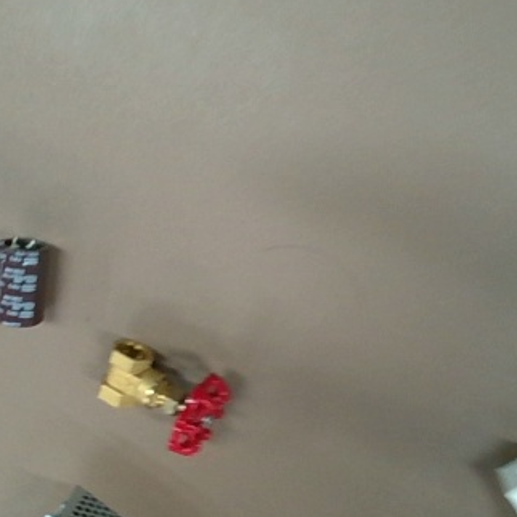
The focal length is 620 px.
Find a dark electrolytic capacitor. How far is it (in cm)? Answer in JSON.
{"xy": [21, 259], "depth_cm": 35.0}
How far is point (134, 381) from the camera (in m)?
0.361
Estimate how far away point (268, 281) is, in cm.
35.2
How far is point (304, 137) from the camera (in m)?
0.324
